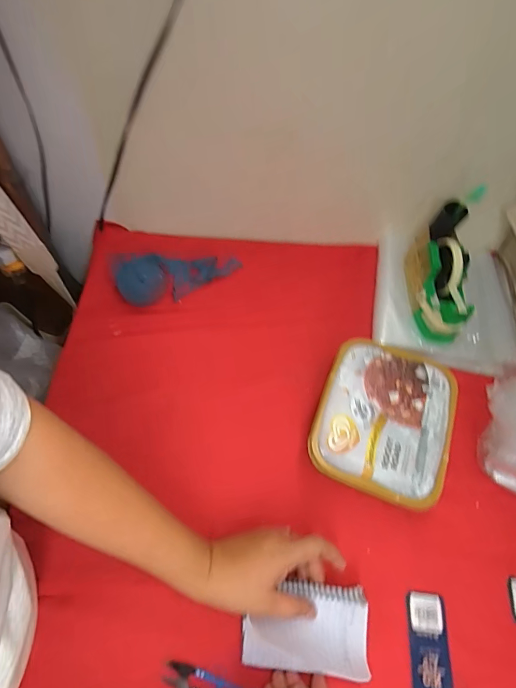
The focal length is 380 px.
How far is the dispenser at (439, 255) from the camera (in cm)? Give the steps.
Edge pixels: (448, 200), (434, 343)
Physical size ≈ 22.1 cm
Size in the image = sqrt((448 - 434)^2 + (343 - 200)^2) = 144 px
Distance from the camera = focal length * physical size / size in the image = 380 * 22.1 / 144 = 58.3 cm
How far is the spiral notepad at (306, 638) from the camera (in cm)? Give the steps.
Edge pixels: (241, 630), (367, 630)
Physical size ≈ 13.8 cm
Size in the image = 367 - 241 = 126 px
Distance from the camera = focal length * physical size / size in the image = 380 * 13.8 / 126 = 41.6 cm
